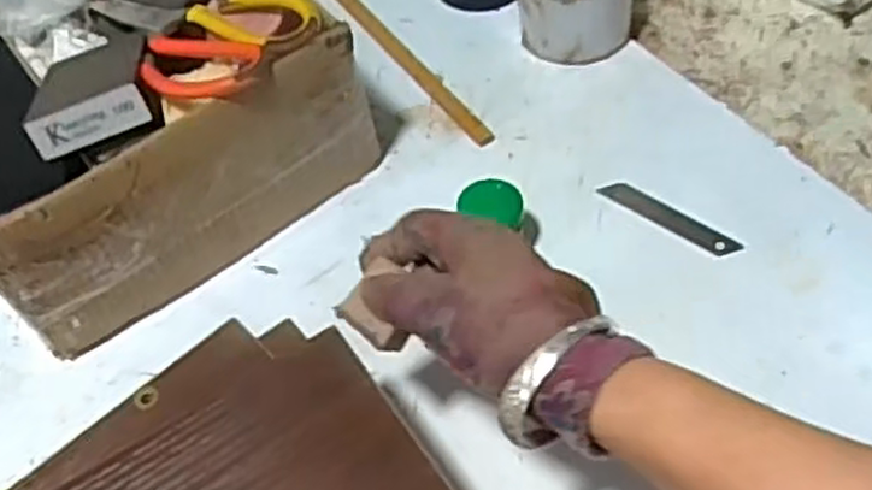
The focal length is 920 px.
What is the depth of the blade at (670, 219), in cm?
59.5
